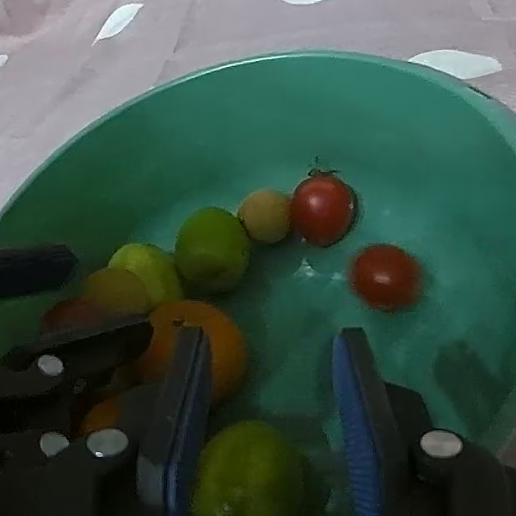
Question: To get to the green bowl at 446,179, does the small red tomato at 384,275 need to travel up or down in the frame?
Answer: up

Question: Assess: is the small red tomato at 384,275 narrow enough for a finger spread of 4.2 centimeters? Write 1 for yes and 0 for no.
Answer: 1

